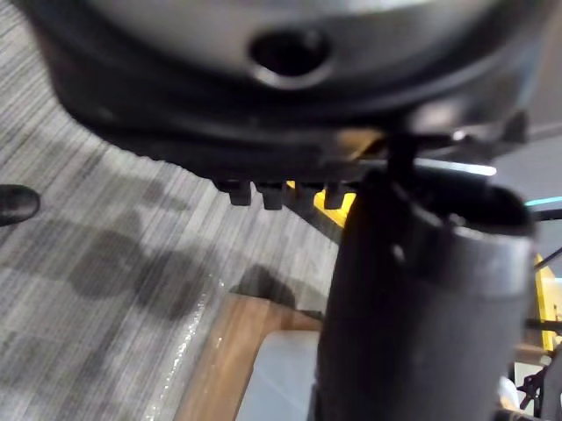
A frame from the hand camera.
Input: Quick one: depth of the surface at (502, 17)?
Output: In this image, the depth of the surface at (502, 17) is roughly 3.4 centimetres.
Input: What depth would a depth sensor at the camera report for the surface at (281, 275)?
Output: The surface at (281, 275) sits 84.7 centimetres from the camera.
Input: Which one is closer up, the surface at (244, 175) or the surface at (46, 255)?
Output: Between the surface at (244, 175) and the surface at (46, 255), the one closer to the camera is the surface at (244, 175).
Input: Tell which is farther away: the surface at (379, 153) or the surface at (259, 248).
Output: From the camera's viewpoint, the farther of the surface at (379, 153) and the surface at (259, 248) is the surface at (259, 248).
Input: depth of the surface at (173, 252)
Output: The distance between the lens and the surface at (173, 252) is 63.4 centimetres.
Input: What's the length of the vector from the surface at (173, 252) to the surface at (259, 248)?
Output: A straight line from the surface at (173, 252) to the surface at (259, 248) would be 24.9 centimetres long.
